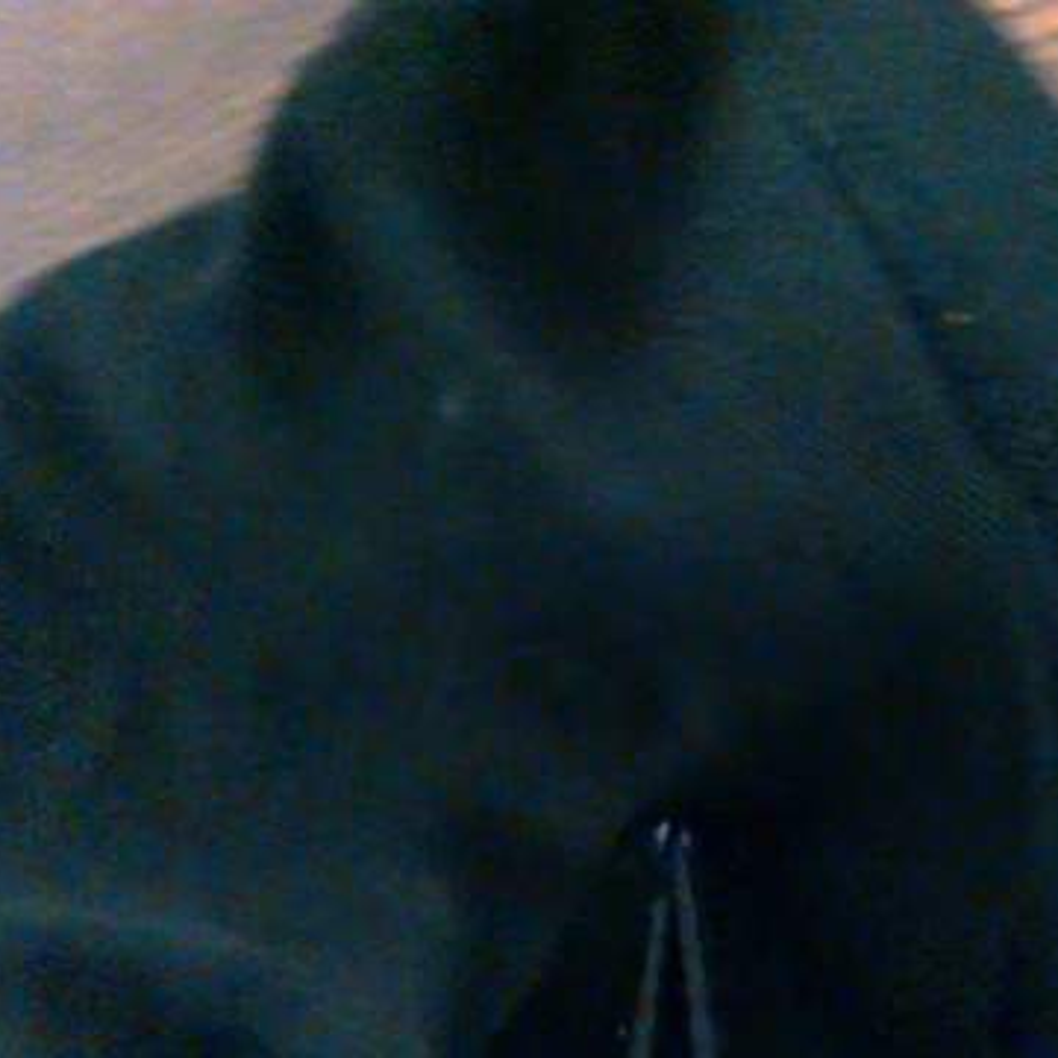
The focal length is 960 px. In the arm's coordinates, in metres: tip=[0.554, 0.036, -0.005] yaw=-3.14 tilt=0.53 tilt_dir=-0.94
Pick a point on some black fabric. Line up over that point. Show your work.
Black fabric: at (659, 456)
Where the gripper would land: (683, 863)
Gap right in the picture ≈ -0.002 m
Gap up in the picture ≈ 0.041 m
Picture right, in the arm's axes = (cos(yaw), sin(yaw)) = (cos(-3.14), sin(-3.14)) = (-1.000, -0.002)
Picture up, in the arm's axes = (-sin(yaw), cos(yaw)) = (0.002, -1.000)
Move = gap right × picture right + gap up × picture up = -0.002 × (-1.000, -0.002) + 0.041 × (0.002, -1.000) = (0.002, -0.041) m
New position = tip + move = (0.554, 0.036) + (0.002, -0.041) = (0.556, -0.005) m
Distance to move = √(0.002² + (-0.041)²) = 0.041 m
Lined up before the move (within 0.02 m)? 0.041 ≥ 0.02, so no
